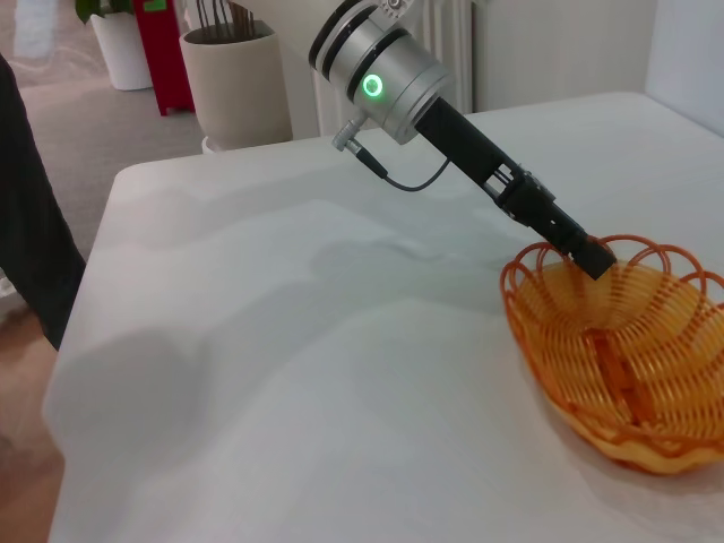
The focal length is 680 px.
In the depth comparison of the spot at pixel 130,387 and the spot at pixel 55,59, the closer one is the spot at pixel 130,387.
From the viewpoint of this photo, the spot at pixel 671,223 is 20.9 in away.
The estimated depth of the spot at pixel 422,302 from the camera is 18.5 in.
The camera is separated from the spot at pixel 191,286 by 20.4 in.
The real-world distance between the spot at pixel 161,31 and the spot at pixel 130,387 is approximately 116.7 in.
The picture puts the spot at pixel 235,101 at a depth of 87.7 in.
